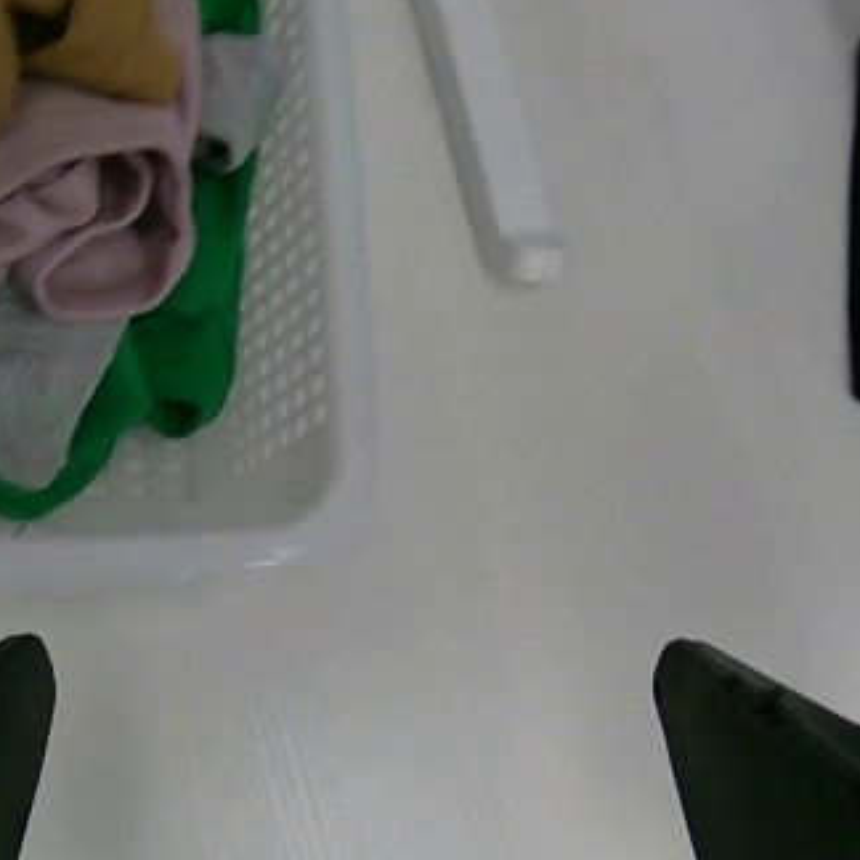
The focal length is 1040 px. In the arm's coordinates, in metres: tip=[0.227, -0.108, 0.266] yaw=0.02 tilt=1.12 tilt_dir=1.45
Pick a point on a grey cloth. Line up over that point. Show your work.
Grey cloth: pixel (3, 375)
Going straight down, the gripper lands at: (180, 732)
Offset right in the picture ≈ -0.070 m
Offset up in the picture ≈ 0.107 m
Picture right, in the arm's axes = (cos(yaw), sin(yaw)) = (cos(0.02), sin(0.02)) = (1.000, 0.020)
Picture up, in the arm's axes = (-sin(yaw), cos(yaw)) = (-0.020, 1.000)
Move = offset right × picture right + offset up × picture up = -0.070 × (1.000, 0.020) + 0.107 × (-0.020, 1.000) = (-0.072, 0.106) m
New position = tip + move = (0.227, -0.108) + (-0.072, 0.106) = (0.155, -0.002) m
Distance to move = √((-0.072)² + 0.106²) = 0.128 m
Already lined up (within 0.02 m)? 0.128 ≥ 0.02, so no
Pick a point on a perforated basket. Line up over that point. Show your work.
Perforated basket: pixel (269, 484)
Going straight down, the gripper lands at: (180, 732)
Offset right in the picture ≈ 0.021 m
Offset up in the picture ≈ 0.084 m
Picture right, in the arm's axes = (cos(yaw), sin(yaw)) = (cos(0.02), sin(0.02)) = (1.000, 0.020)
Picture up, in the arm's axes = (-sin(yaw), cos(yaw)) = (-0.020, 1.000)
Move = offset right × picture right + offset up × picture up = 0.021 × (1.000, 0.020) + 0.084 × (-0.020, 1.000) = (0.019, 0.084) m
New position = tip + move = (0.227, -0.108) + (0.019, 0.084) = (0.246, -0.024) m
Distance to move = √(0.019² + 0.084²) = 0.086 m
Already lined up (within 0.02 m)? 0.086 ≥ 0.02, so no
